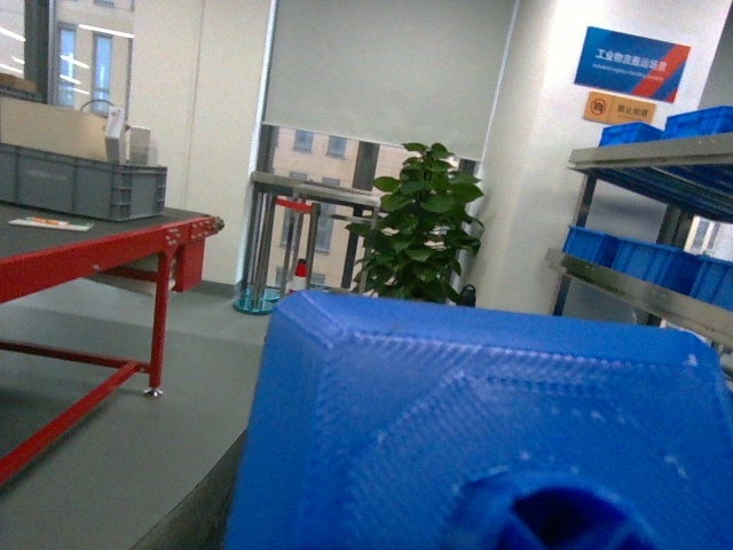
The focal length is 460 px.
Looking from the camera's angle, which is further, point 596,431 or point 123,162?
point 123,162

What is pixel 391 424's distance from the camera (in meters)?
0.065

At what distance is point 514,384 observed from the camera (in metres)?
0.068

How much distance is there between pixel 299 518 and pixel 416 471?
17 millimetres

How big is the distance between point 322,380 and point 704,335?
1734 millimetres

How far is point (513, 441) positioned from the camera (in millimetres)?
66

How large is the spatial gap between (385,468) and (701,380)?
0.053 metres

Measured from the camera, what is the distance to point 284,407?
0.245ft

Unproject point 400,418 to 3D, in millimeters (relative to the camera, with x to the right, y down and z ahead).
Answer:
(3, 19, 66)

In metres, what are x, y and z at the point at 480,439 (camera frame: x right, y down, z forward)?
(0.015, 0.022, 0.066)

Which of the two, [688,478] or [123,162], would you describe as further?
[123,162]

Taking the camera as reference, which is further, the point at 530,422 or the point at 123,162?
the point at 123,162

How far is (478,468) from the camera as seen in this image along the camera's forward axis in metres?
0.065

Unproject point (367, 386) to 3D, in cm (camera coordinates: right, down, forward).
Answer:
(-0.2, 1.5, 6.7)

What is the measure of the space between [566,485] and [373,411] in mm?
28

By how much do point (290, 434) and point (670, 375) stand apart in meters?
0.060

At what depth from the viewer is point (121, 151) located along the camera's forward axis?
1726 millimetres

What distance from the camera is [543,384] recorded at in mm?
69

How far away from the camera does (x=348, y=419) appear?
6.5 cm

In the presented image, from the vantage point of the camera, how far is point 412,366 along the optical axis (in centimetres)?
6.8
